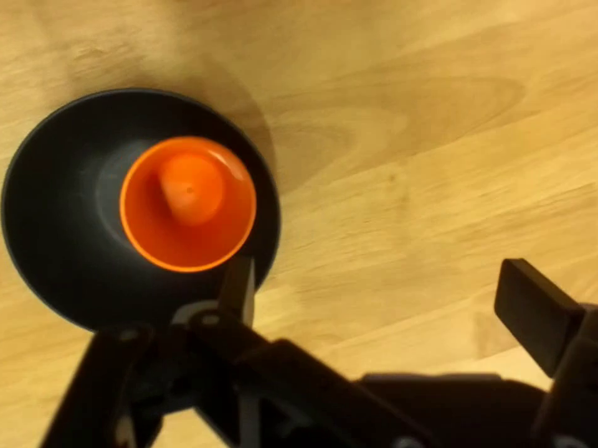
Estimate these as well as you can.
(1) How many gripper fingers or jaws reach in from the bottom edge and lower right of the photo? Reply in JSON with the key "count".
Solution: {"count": 2}
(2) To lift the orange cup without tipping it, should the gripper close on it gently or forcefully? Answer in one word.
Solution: Gently
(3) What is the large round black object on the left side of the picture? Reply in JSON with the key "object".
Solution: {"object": "bowl"}
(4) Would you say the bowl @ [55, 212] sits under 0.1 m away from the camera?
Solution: no
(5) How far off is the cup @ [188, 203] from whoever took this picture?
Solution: about 0.342 m
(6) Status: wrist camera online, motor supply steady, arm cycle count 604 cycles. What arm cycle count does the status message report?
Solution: The status message reports an arm cycle count of 604 cycles.
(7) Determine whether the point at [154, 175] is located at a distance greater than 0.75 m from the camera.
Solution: no
